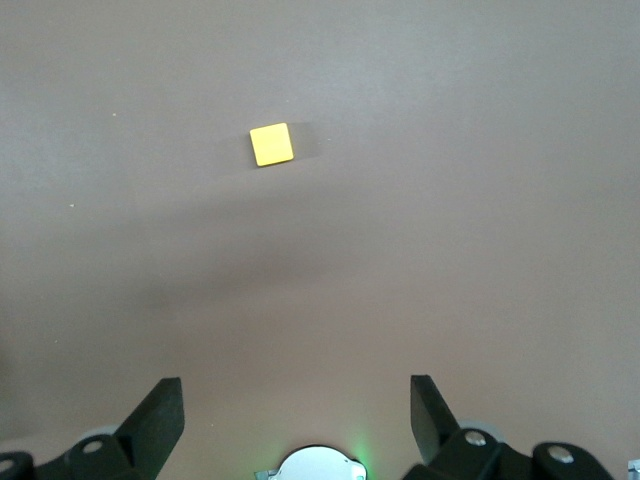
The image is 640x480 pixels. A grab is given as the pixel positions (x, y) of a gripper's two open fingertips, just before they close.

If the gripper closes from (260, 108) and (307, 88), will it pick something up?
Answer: No

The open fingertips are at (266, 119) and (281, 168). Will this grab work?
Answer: Yes

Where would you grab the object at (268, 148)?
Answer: [[249, 149], [297, 139]]

